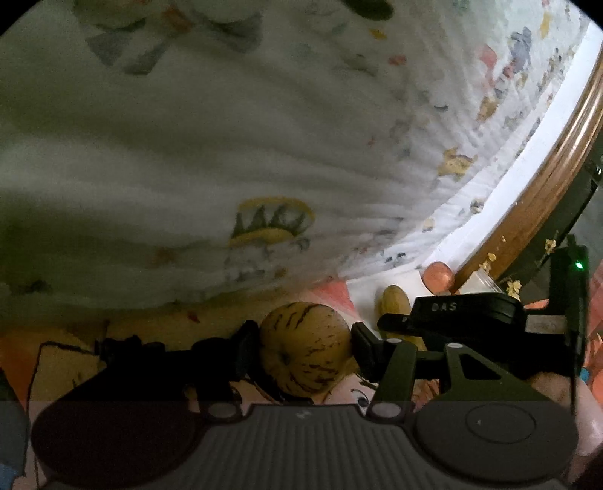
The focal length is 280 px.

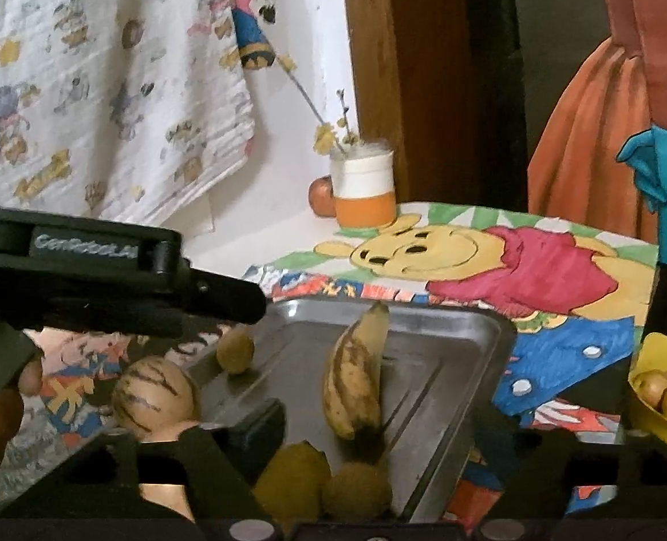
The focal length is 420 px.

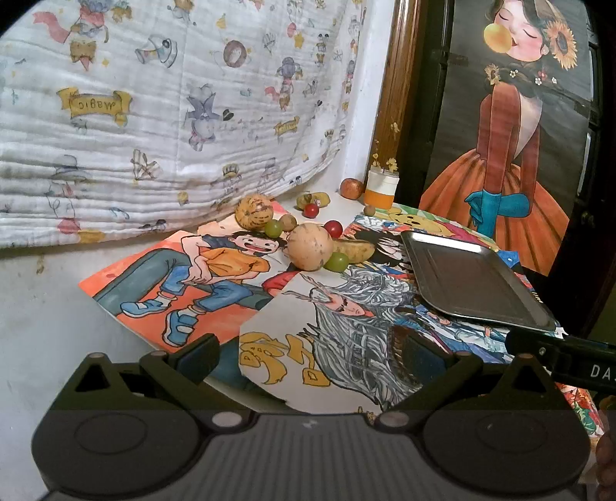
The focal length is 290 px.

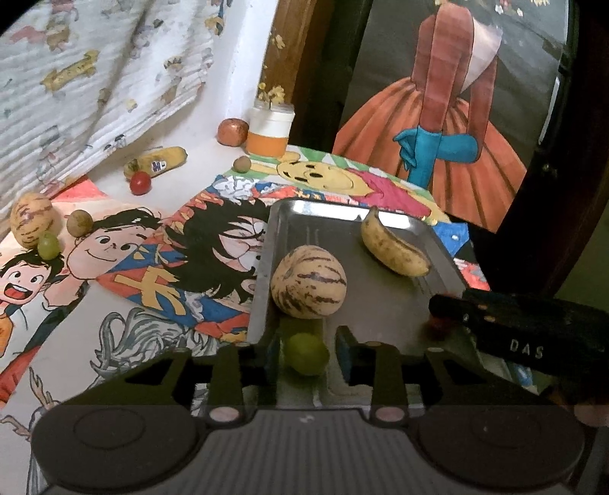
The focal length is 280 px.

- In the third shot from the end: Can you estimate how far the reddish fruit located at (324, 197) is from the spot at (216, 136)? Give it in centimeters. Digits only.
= 17.5
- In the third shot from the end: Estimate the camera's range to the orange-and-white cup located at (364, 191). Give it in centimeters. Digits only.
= 51.6
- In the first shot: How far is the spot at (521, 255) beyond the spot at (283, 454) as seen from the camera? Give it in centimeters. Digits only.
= 55.8
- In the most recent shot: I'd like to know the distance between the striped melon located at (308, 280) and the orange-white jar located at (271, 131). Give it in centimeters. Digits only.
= 38.9
